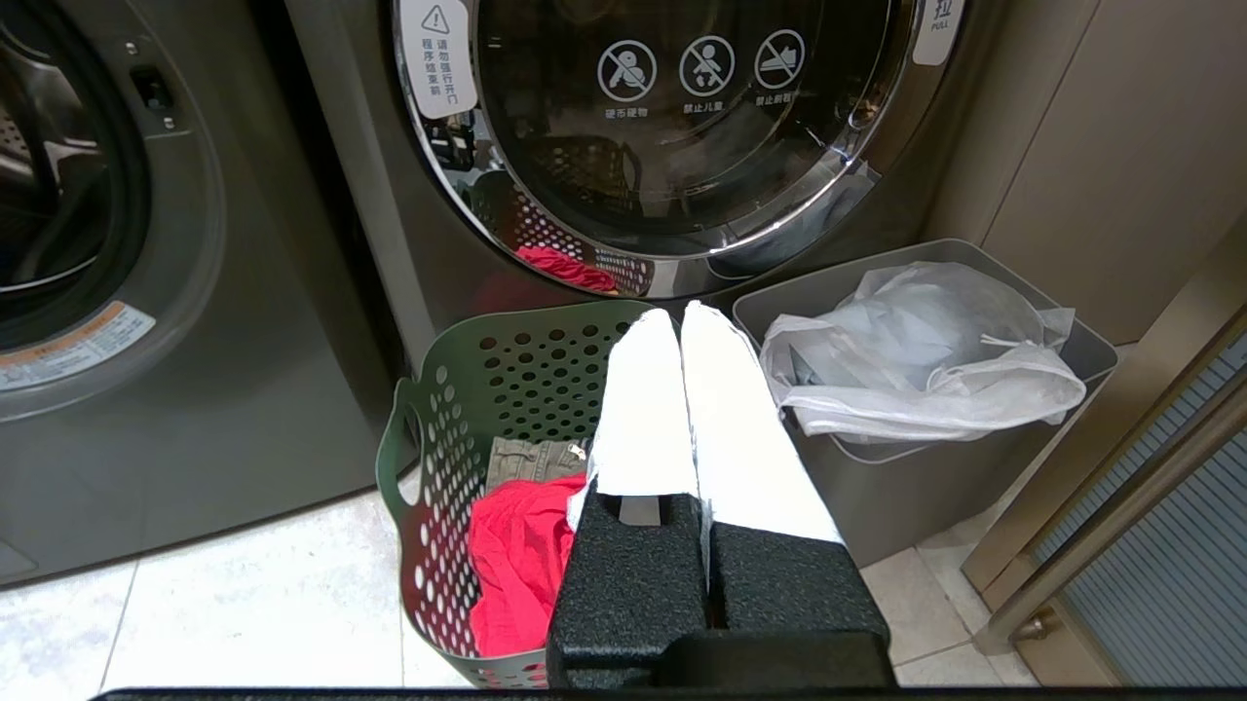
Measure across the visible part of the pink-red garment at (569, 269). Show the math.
Actual size ≈ 12.1 cm
Edge pixels: (521, 247), (615, 290)
Apparent size = √((615 − 521)² + (290 − 247)²) = 103 px
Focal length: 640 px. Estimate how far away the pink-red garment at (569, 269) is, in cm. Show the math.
Depth = focal length × actual size ÷ apparent size = 640 × 12.1 ÷ 103 = 75.2 cm
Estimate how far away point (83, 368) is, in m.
0.66
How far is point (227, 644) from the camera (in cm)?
77.2
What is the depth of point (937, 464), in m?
0.70
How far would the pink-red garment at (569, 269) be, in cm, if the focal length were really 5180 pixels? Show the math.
Depth = focal length × actual size ÷ apparent size = 5180 × 12.1 ÷ 103 = 608.5 cm
